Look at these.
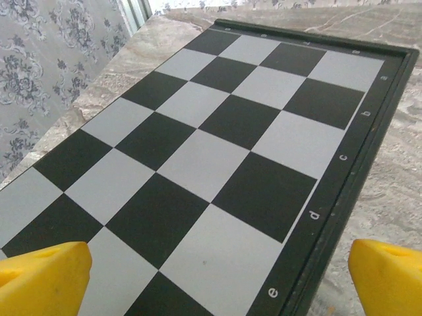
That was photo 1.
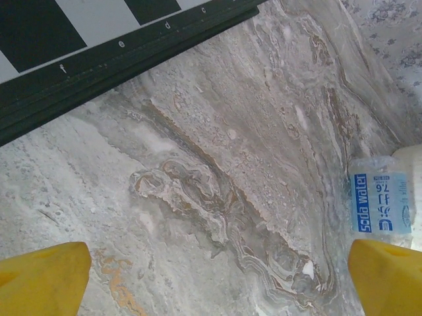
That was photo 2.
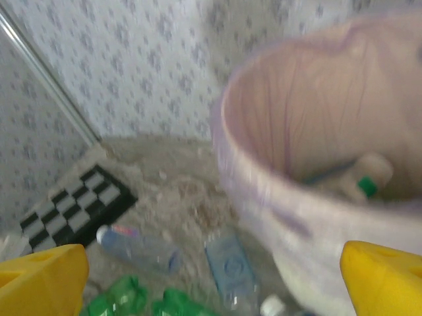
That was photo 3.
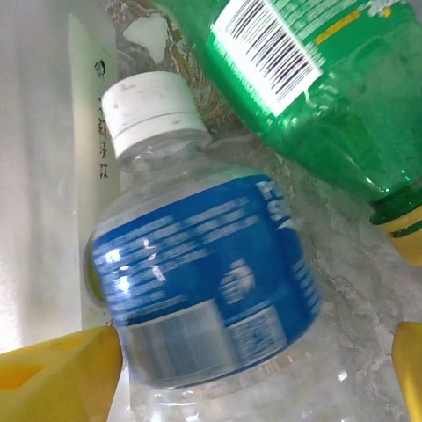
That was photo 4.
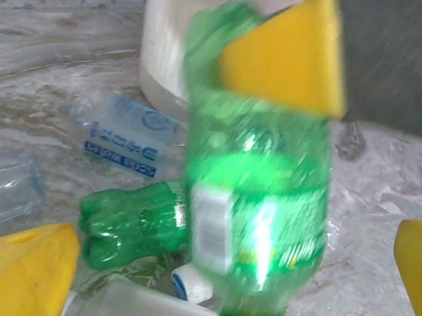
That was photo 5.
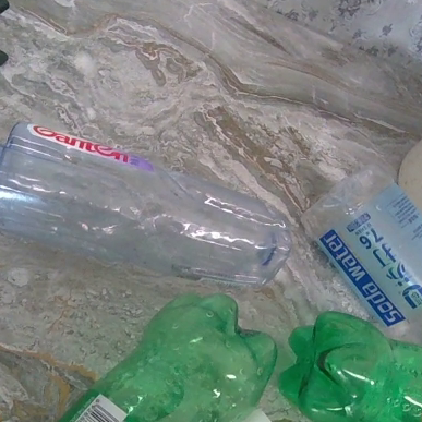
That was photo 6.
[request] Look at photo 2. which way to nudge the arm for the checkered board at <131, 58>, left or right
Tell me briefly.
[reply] Going by the photo, left.
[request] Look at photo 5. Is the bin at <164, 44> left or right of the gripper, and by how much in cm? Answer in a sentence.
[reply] It comes to 7.6 cm to the left.
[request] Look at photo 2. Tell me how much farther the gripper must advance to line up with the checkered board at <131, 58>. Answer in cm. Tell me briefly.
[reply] 10.7 cm.
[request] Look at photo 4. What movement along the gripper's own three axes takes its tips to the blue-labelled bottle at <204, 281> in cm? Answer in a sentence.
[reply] The move is 1.3 cm to the left, 2.2 cm up and 0.2 cm back.
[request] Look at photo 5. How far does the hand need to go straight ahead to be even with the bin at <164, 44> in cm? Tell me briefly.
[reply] Around 28.4 cm forward.
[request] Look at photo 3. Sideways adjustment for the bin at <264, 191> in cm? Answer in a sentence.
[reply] It's 3.1 cm to the right.
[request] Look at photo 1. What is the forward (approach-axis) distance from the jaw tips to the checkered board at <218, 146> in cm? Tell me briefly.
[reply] Around 7.5 cm to go.
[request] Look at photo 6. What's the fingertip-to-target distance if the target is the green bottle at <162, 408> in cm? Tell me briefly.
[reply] 7.6 cm from the fingertips.
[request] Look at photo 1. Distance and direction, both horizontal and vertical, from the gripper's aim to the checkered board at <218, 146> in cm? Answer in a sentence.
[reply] Go 0.0 cm to the right and 1.1 cm up.
